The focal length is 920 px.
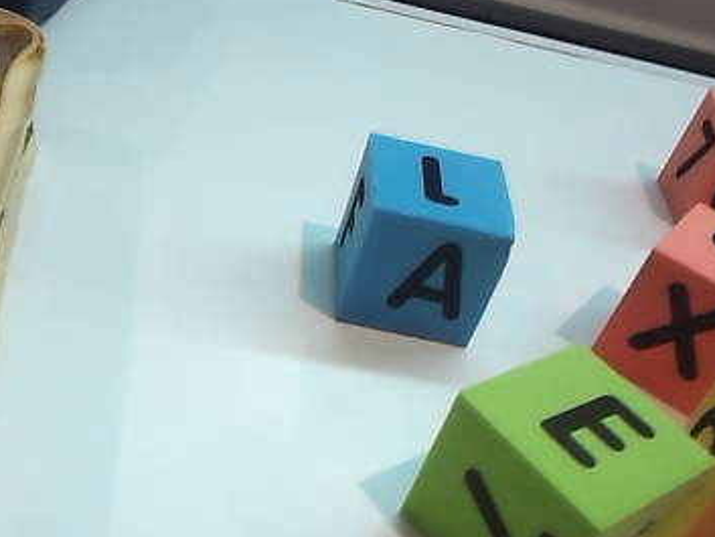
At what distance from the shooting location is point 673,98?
598 millimetres

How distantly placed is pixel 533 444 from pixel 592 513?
0.022 meters

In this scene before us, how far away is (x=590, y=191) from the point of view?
18.41 inches

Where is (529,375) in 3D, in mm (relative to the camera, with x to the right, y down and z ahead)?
(46, 29, 253)

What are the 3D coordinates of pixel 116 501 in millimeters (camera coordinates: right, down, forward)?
(-65, 63, 241)

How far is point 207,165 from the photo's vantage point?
0.392 meters

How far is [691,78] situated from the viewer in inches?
25.04

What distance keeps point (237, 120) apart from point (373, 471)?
20.9 centimetres

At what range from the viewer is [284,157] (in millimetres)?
415

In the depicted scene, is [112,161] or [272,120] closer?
[112,161]

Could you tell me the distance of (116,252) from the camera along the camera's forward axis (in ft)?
1.076

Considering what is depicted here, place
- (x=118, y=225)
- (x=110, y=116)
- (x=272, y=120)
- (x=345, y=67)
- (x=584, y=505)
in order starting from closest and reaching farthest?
(x=584, y=505) < (x=118, y=225) < (x=110, y=116) < (x=272, y=120) < (x=345, y=67)

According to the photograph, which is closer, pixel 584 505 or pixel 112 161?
pixel 584 505

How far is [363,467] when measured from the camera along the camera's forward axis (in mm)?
278

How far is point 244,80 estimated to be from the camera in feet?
1.521

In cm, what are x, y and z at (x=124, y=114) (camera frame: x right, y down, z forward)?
(-10.3, -6.8, 40.7)

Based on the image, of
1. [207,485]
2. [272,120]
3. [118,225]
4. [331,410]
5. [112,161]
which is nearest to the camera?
[207,485]

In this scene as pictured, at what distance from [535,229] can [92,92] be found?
0.208m

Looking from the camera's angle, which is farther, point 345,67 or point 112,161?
point 345,67

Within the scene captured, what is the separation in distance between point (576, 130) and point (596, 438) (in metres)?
0.311

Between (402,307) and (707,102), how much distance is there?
0.734ft

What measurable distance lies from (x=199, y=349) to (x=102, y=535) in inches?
3.20

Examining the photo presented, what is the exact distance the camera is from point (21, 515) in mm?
229
